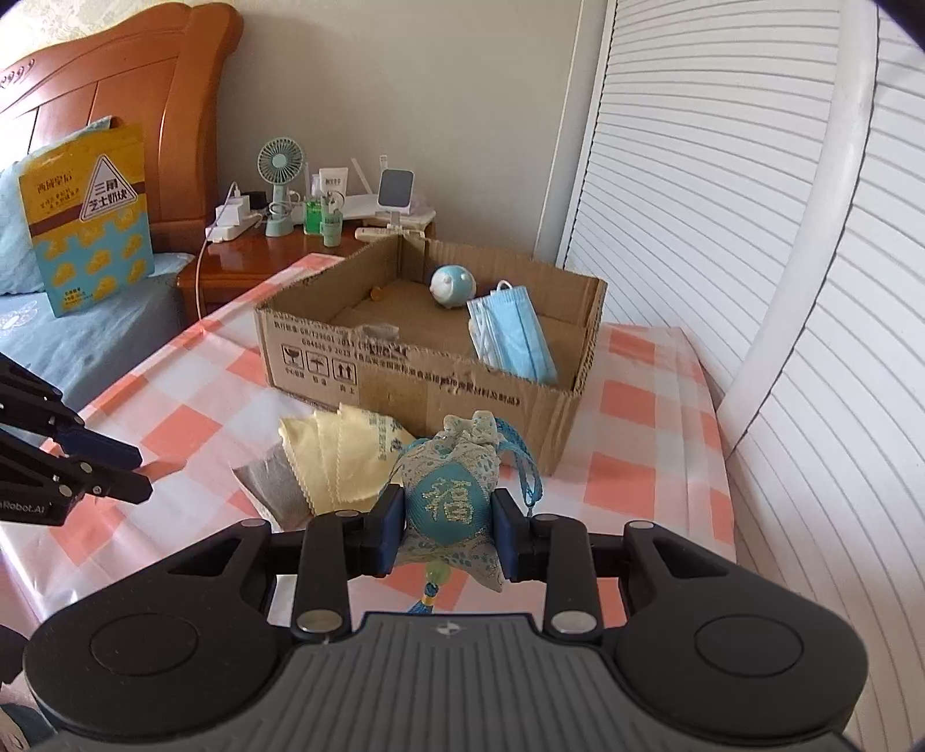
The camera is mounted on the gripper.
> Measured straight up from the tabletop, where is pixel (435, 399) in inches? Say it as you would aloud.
two inches
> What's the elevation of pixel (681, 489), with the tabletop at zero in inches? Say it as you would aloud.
zero inches
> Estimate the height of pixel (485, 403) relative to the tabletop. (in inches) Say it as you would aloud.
two inches
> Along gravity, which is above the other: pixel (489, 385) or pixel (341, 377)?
pixel (489, 385)
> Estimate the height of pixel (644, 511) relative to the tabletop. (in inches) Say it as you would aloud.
zero inches
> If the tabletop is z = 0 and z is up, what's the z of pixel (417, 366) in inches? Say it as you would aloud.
three inches
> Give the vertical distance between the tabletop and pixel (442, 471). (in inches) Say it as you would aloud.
five inches
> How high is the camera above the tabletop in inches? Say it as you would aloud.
nine inches
